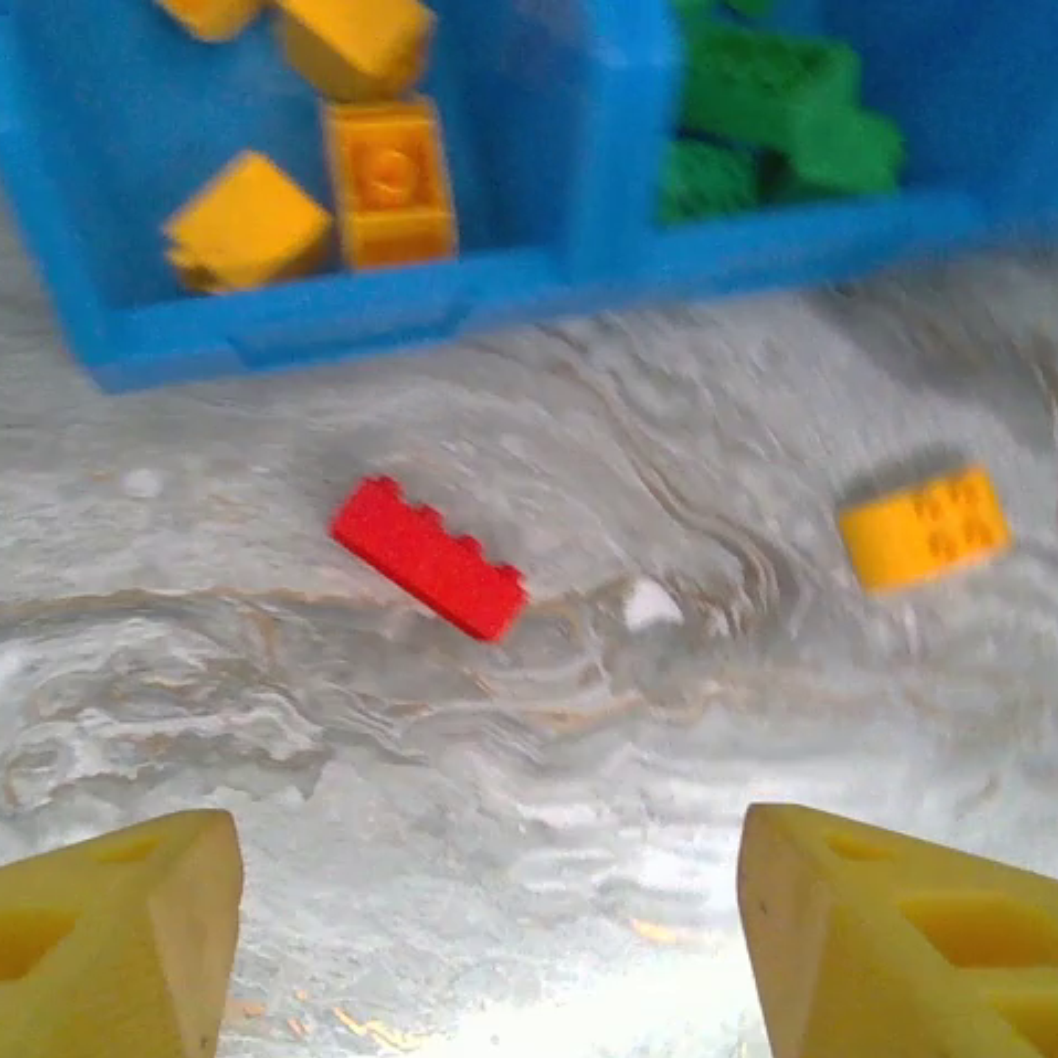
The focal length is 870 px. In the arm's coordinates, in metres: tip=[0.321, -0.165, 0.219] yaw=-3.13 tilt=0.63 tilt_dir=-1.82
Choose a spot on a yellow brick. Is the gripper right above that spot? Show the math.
Yellow brick: pixel (363, 49)
Where the gripper would land: (375, 733)
Gap right in the picture ~ -0.010 m
Gap up in the picture ~ 0.221 m
Picture right, in the arm's axes = (cos(yaw), sin(yaw)) = (cos(-3.13), sin(-3.13)) = (-1.000, -0.012)
Picture up, in the arm's axes = (-sin(yaw), cos(yaw)) = (0.012, -1.000)
Move = gap right * picture right + gap up * picture up = -0.010 * (-1.000, -0.012) + 0.221 * (0.012, -1.000) = (0.013, -0.221) m
Goal = tip + move = (0.321, -0.165) + (0.013, -0.221) = (0.334, -0.386) m
Distance to move = sqrt(0.013**2 + (-0.221)**2) = 0.221 m
Lined up (within 0.02 m)? 0.221 >= 0.02, so no
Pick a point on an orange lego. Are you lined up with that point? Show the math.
Orange lego: pixel (387, 164)
Where the gripper would land: (375, 733)
Gap right in the picture ~ -0.002 m
Gap up in the picture ~ 0.177 m
Picture right, in the arm's axes = (cos(yaw), sin(yaw)) = (cos(-3.13), sin(-3.13)) = (-1.000, -0.012)
Picture up, in the arm's axes = (-sin(yaw), cos(yaw)) = (0.012, -1.000)
Move = gap right * picture right + gap up * picture up = -0.002 * (-1.000, -0.012) + 0.177 * (0.012, -1.000) = (0.004, -0.177) m
Goal = tip + move = (0.321, -0.165) + (0.004, -0.177) = (0.325, -0.342) m
Distance to move = sqrt(0.004**2 + (-0.177)**2) = 0.177 m
Lined up (within 0.02 m)? 0.177 >= 0.02, so no
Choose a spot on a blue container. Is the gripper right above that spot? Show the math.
Blue container: pixel (107, 111)
Where the gripper would land: (375, 733)
Gap right in the picture ~ -0.097 m
Gap up in the picture ~ 0.210 m
Picture right, in the arm's axes = (cos(yaw), sin(yaw)) = (cos(-3.13), sin(-3.13)) = (-1.000, -0.012)
Picture up, in the arm's axes = (-sin(yaw), cos(yaw)) = (0.012, -1.000)
Move = gap right * picture right + gap up * picture up = -0.097 * (-1.000, -0.012) + 0.210 * (0.012, -1.000) = (0.100, -0.209) m
Goal = tip + move = (0.321, -0.165) + (0.100, -0.209) = (0.421, -0.374) m
Distance to move = sqrt(0.100**2 + (-0.209)**2) = 0.232 m
Lined up (within 0.02 m)? 0.232 >= 0.02, so no
